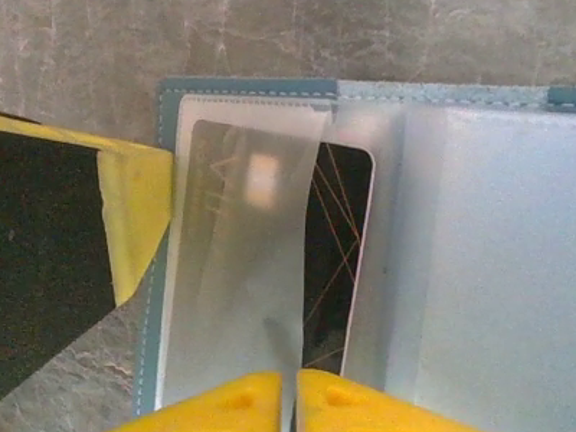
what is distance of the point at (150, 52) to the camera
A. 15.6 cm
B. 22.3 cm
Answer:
A. 15.6 cm
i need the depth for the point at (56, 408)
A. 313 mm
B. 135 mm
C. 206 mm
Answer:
C. 206 mm
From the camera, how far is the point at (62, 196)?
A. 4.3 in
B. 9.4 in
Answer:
A. 4.3 in
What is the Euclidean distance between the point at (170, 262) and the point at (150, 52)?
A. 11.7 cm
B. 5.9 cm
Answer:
B. 5.9 cm
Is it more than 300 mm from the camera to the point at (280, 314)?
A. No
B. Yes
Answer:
A. No
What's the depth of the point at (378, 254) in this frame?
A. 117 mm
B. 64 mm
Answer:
A. 117 mm
